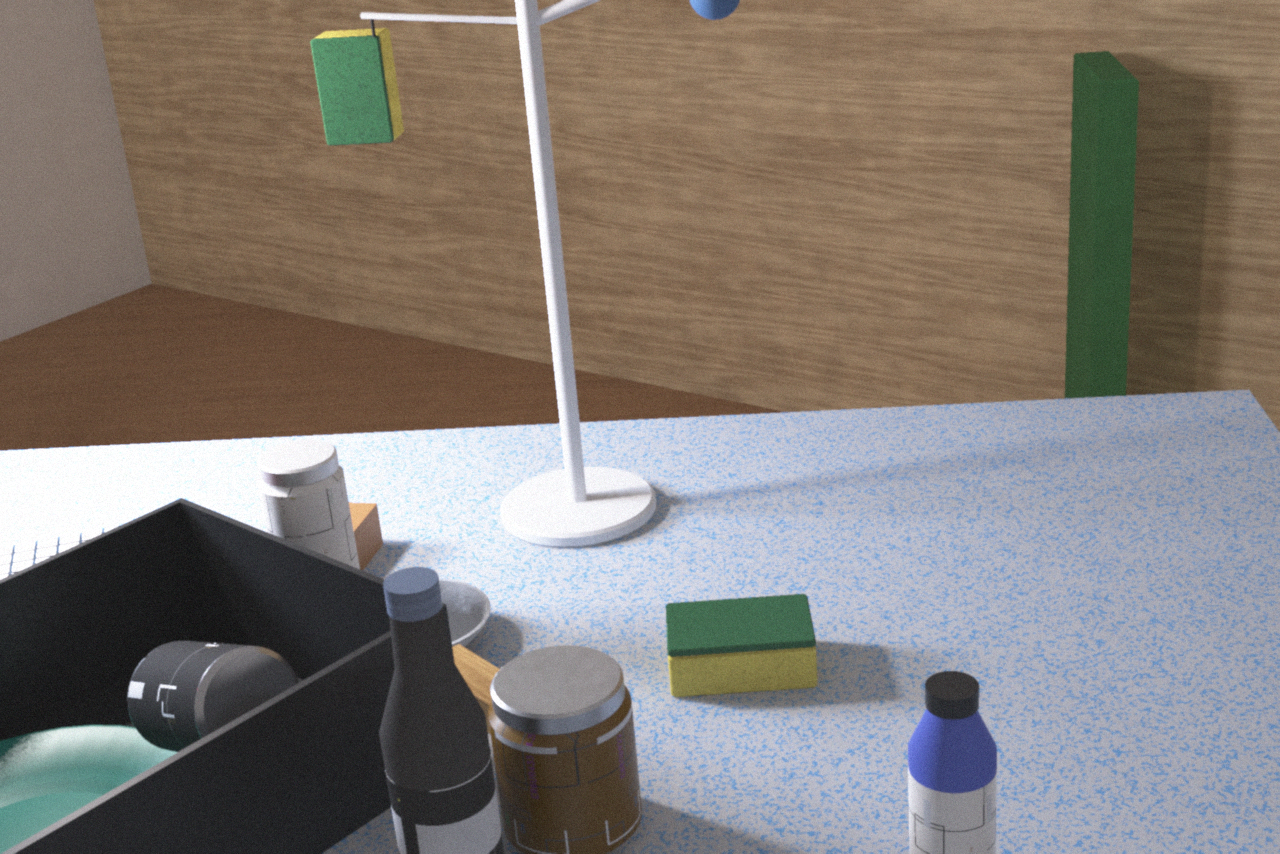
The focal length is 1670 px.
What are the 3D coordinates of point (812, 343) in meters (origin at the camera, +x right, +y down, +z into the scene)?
(0.373, -0.181, 3.620)

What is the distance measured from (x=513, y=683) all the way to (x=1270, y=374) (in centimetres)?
236.6

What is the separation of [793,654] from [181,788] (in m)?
0.434

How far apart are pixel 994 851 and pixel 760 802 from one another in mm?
167

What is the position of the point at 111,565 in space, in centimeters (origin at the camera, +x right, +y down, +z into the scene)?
(-39.4, 10.3, 125.0)

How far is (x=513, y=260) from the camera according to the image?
13.311ft

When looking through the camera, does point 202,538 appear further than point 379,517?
No

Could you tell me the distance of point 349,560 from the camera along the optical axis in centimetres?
129.9

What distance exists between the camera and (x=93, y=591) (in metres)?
1.243

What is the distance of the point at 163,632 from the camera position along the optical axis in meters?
1.299

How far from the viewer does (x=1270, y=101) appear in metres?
2.860

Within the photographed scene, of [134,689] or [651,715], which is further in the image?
[651,715]

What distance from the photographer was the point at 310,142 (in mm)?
4330

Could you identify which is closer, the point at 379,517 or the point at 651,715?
the point at 651,715

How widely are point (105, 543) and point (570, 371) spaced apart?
40.6cm

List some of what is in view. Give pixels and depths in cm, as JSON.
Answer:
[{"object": "bottle", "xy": [952, 771], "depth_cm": 93.5}, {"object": "can", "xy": [201, 689], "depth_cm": 104.0}]

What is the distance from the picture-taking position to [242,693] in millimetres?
1055

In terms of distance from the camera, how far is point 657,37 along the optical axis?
356.3cm
